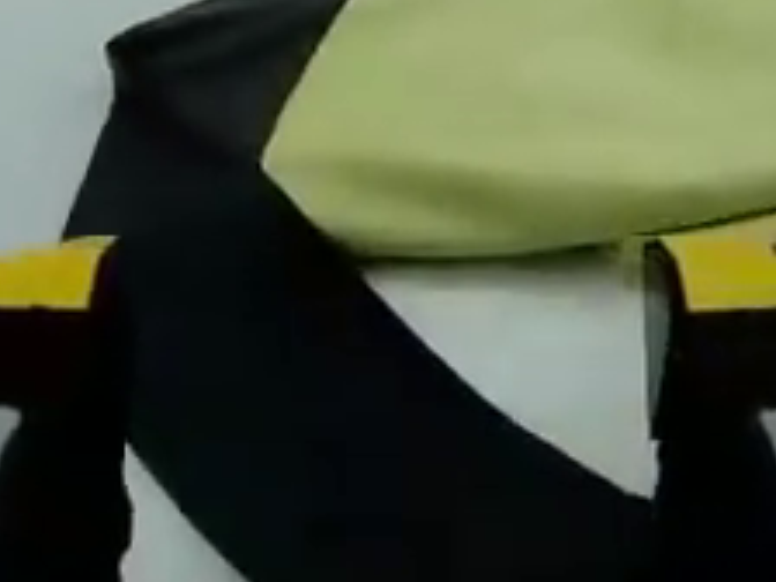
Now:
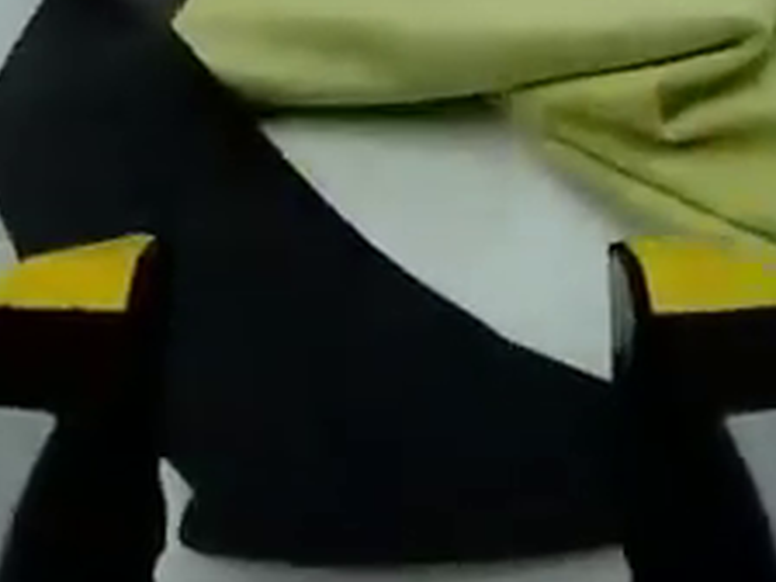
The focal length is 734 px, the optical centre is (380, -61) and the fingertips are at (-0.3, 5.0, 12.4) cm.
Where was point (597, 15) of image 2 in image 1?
[698, 155]
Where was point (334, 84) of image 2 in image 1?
[435, 235]
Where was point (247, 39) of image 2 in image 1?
[337, 179]
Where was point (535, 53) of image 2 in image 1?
[638, 200]
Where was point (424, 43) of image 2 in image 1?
[519, 185]
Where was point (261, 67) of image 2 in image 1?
[358, 213]
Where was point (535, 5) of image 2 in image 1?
[631, 140]
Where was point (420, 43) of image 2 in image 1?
[516, 185]
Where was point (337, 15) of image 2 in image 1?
[426, 150]
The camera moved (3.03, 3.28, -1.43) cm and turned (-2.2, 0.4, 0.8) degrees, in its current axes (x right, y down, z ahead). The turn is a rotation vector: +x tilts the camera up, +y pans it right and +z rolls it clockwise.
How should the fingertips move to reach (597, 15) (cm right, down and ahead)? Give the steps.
Match in image 1: (698, 155)
Lens distortion: too large to triangulate
Depth ≈ 20.7 cm
Right of the camera ≈ 6.3 cm
Down from the camera ≈ 2.2 cm
From the fingertips = (right, down, depth) - fingertips = (6.3, 2.2, 20.7) - (-0.3, 5.0, 12.4) = (6.6, -2.8, 8.3) cm
Would closing now pinch that exact spot? no
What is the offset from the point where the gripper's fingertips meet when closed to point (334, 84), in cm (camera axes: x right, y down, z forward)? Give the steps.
Match in image 1: (435, 235)
Lens distortion: too large to triangulate
Depth ≈ 20.7 cm
Right of the camera = (x - centre x) · depth / focal length = (334 - 380) · 20.7 / 734 = -1.3 cm
Down from the camera = (y - centre y) · depth / focal length = (84 - (-61)) · 20.7 / 734 = 4.1 cm
From the fingertips = (right, down, depth) - fingertips = (-1.3, 4.1, 20.7) - (-0.3, 5.0, 12.4) = (-1.0, -0.9, 8.3) cm
Would closing now pinch that exact spot? no
